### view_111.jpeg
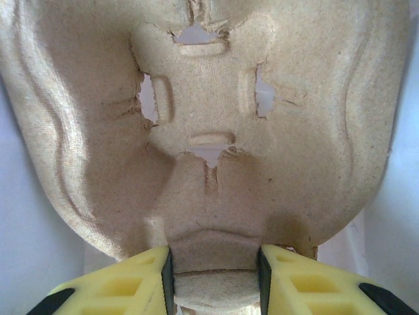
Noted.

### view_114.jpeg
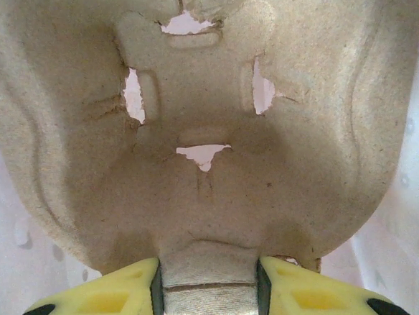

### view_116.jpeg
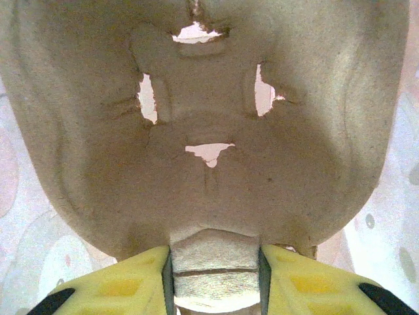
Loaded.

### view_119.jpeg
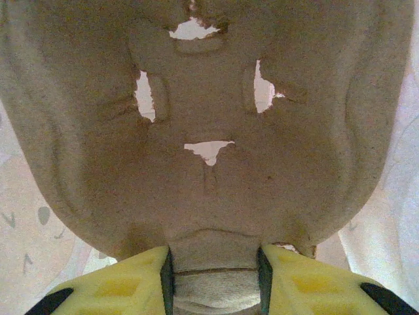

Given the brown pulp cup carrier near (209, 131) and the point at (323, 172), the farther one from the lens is the brown pulp cup carrier near (209, 131).
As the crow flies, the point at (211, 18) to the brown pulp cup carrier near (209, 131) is 48mm.
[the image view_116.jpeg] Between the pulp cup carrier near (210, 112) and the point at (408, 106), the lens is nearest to the pulp cup carrier near (210, 112).
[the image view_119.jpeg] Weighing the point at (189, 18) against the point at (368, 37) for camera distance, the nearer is the point at (368, 37).
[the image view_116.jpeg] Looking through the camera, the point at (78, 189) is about 84mm away.
